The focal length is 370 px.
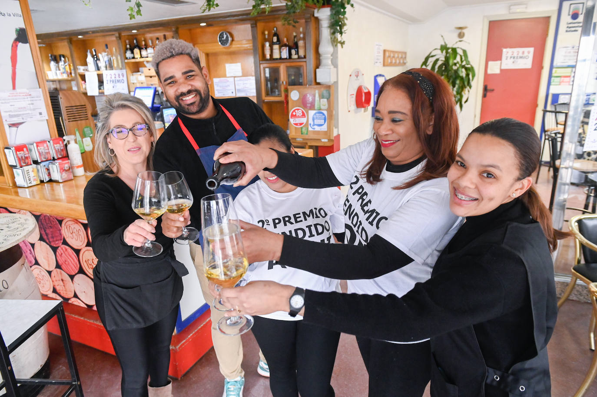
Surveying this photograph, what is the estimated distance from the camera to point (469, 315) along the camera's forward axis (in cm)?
83

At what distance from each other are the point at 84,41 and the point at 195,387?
6032 millimetres

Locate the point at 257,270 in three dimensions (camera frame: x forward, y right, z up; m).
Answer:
(1.47, -0.16, -0.29)

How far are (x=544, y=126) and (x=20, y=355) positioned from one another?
21.9 ft

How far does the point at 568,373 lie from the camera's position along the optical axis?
2.24 meters

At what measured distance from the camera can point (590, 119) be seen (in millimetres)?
2785

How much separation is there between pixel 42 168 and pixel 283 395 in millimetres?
2266

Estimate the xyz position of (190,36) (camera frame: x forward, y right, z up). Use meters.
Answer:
(5.18, -1.52, 2.28)

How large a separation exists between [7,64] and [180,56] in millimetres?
1648

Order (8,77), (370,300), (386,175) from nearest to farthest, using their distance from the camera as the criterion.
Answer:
(370,300) → (386,175) → (8,77)

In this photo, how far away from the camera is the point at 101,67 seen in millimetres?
5891

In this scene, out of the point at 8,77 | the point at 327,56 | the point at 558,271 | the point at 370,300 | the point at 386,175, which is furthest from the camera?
the point at 327,56

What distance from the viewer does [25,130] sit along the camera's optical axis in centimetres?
264

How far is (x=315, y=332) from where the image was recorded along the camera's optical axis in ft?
4.77

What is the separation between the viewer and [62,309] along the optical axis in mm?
1715

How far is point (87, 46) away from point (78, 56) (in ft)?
0.75

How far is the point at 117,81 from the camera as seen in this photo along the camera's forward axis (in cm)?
559

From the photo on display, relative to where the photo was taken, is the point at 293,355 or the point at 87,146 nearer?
the point at 293,355

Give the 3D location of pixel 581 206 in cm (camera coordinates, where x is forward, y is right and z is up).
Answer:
(375, 288, -8)

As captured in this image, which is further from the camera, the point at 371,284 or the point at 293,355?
the point at 293,355

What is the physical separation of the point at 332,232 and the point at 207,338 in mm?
1342

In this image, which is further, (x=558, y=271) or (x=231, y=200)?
(x=558, y=271)

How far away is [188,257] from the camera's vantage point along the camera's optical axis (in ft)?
7.32
